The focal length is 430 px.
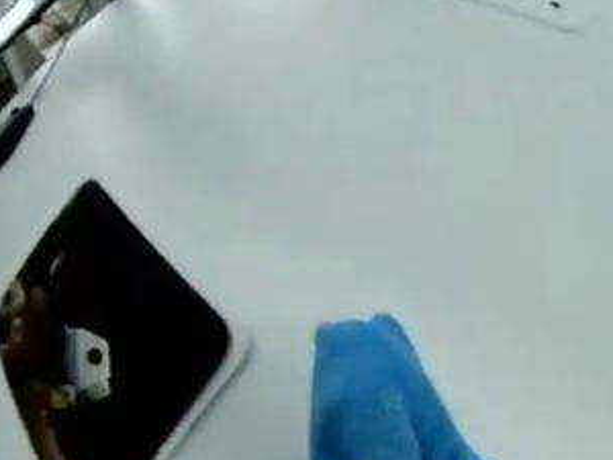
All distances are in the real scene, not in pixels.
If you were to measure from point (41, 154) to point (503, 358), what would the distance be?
1.599 ft

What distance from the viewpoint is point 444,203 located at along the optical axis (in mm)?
207

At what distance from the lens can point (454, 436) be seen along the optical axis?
107 mm

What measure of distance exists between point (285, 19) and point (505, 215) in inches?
11.02

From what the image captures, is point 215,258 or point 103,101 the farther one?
point 103,101

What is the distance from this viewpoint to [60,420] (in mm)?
221

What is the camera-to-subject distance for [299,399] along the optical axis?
0.593ft

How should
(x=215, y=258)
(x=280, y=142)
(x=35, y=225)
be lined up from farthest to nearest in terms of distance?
(x=35, y=225) > (x=280, y=142) > (x=215, y=258)

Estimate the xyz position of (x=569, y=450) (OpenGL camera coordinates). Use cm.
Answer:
(10.1, -8.5, -12.9)

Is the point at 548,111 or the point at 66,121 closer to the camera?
the point at 548,111

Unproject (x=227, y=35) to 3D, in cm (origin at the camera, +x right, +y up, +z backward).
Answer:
(-8.1, 18.8, -38.5)

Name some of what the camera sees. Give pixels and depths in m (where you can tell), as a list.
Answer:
- cloth [383, 428]: 0.107 m
- mirror [105, 352]

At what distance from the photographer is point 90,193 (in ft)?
1.052

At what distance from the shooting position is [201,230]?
0.255 metres

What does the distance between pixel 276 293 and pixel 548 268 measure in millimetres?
131

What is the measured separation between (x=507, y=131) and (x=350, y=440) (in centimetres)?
18.7

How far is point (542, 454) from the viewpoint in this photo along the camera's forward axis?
13.2 centimetres

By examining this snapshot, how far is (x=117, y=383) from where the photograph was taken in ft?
0.711
